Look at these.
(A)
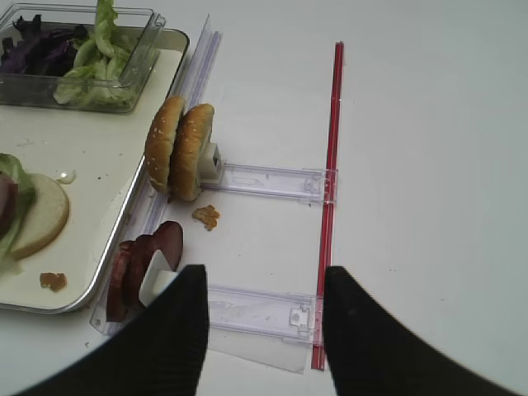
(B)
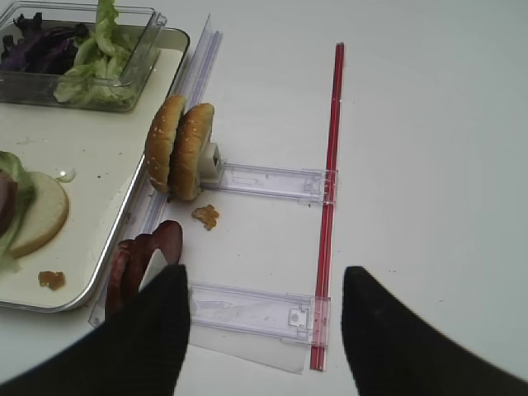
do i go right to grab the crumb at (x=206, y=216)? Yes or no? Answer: no
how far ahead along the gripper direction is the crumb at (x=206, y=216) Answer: 0.246 m more.
